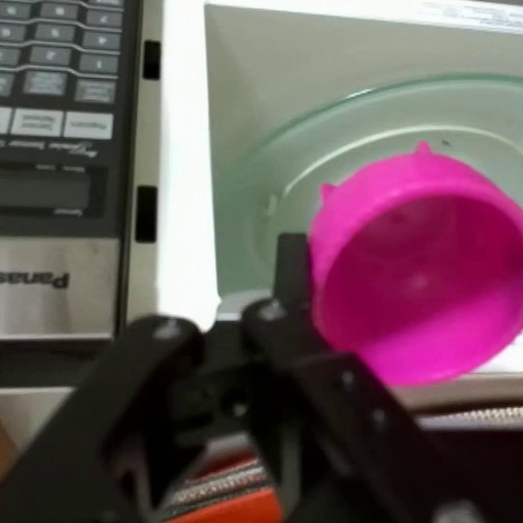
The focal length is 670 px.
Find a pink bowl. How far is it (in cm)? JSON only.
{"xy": [424, 240], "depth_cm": 18.3}
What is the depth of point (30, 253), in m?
0.226
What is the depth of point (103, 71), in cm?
29.5
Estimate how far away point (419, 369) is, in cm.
17.2
